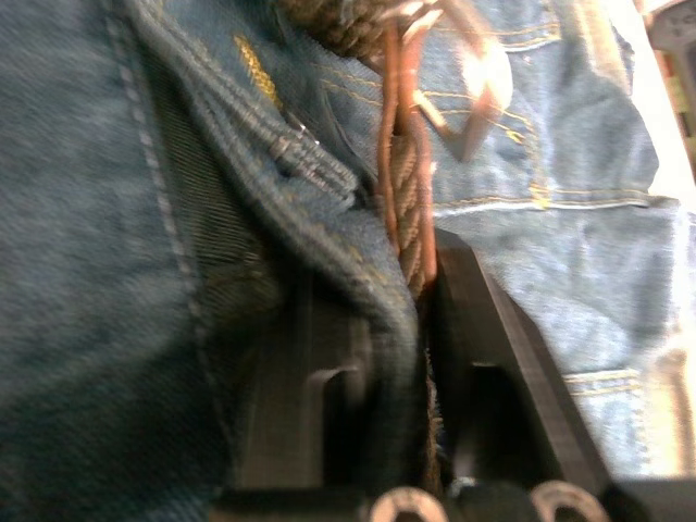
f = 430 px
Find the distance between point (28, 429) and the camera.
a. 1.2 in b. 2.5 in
b.
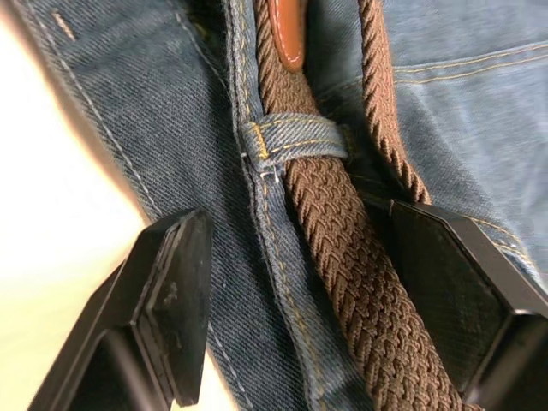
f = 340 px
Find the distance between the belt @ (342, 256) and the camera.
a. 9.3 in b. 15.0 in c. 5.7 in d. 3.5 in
d.
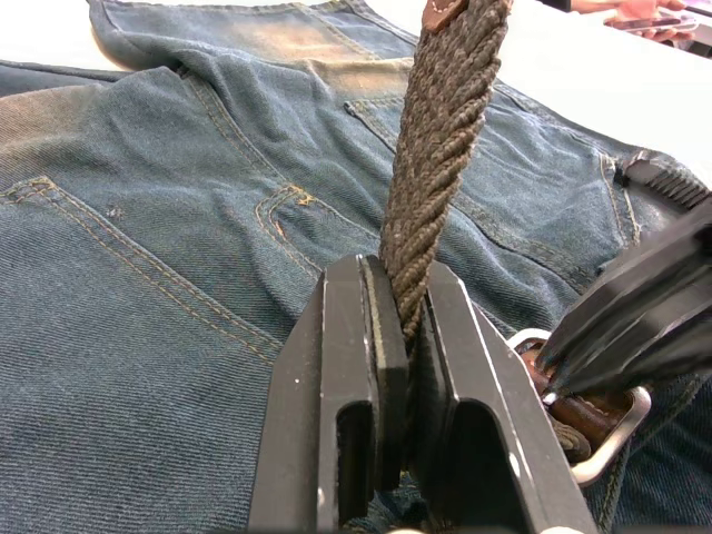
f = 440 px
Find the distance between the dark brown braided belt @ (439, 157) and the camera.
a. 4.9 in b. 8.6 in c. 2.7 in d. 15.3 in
c.
